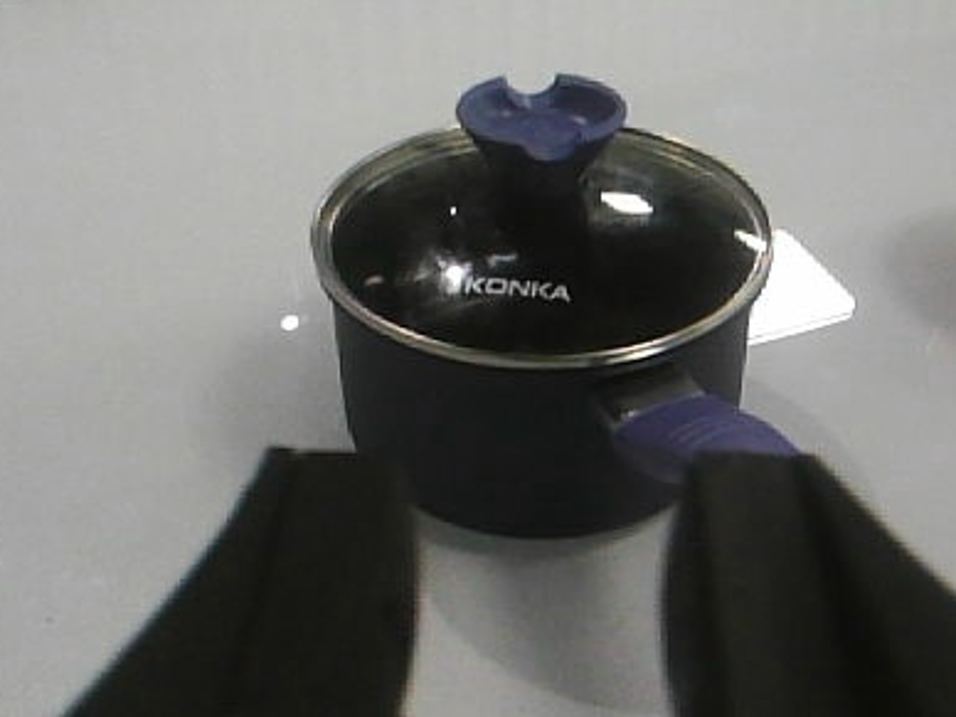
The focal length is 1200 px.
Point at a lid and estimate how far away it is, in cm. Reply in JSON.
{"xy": [543, 232], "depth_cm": 41.8}
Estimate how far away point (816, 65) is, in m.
0.785
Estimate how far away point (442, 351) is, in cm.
38.7
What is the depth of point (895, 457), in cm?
47.4
